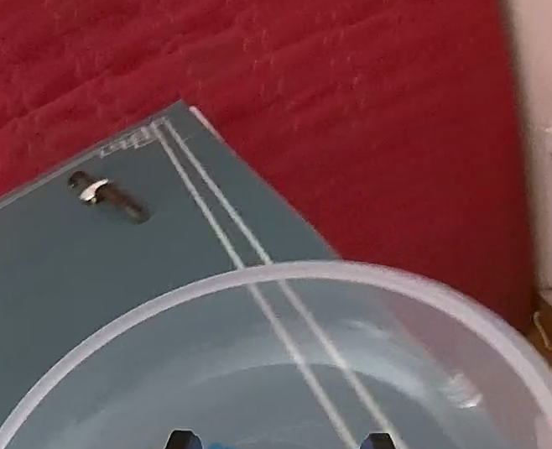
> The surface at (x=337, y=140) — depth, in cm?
Its depth is about 71.0 cm.
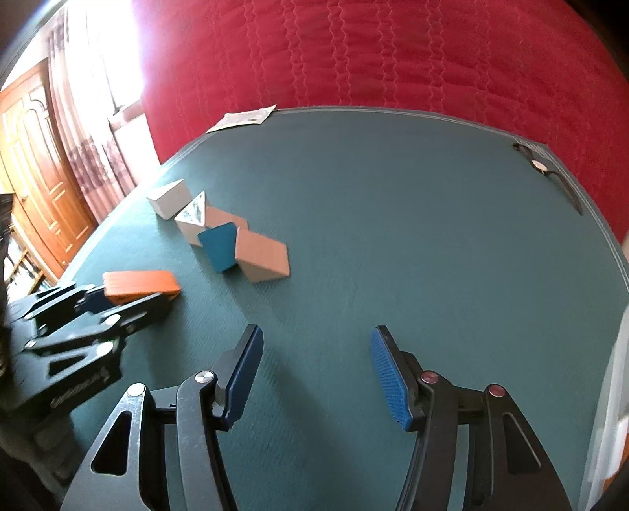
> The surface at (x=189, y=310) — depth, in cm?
Its depth is about 15.4 cm.
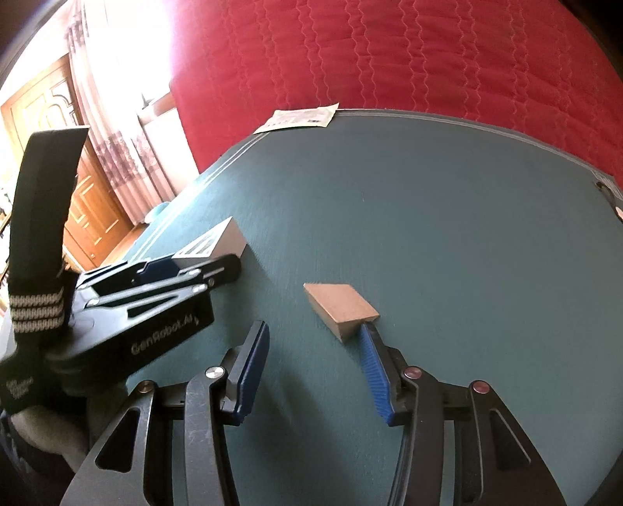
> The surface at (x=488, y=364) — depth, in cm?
Its depth is about 9.8 cm.
